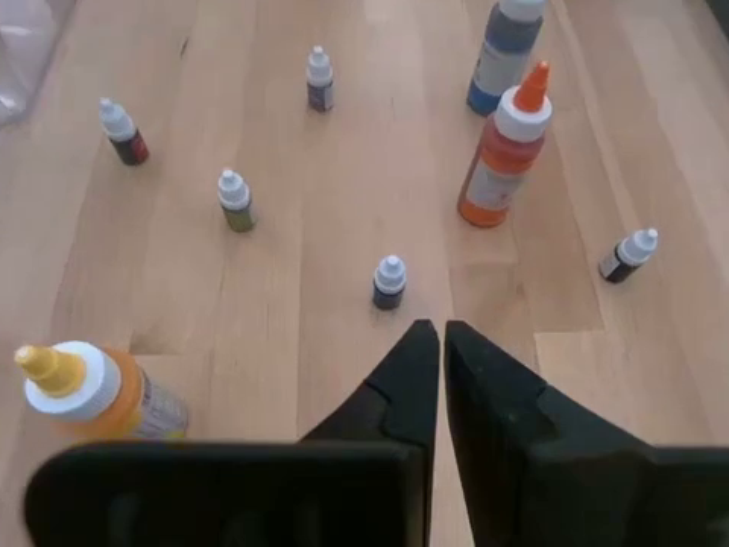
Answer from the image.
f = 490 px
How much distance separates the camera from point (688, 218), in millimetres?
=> It's 339 mm away.
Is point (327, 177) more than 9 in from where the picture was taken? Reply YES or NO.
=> YES
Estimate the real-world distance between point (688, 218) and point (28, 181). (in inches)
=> The distance is about 17.8 in.
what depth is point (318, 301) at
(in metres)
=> The camera is 0.300 m from point (318, 301).
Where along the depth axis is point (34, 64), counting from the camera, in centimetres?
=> That's 37.9 cm.
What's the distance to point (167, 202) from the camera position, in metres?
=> 0.329 m, roughly.
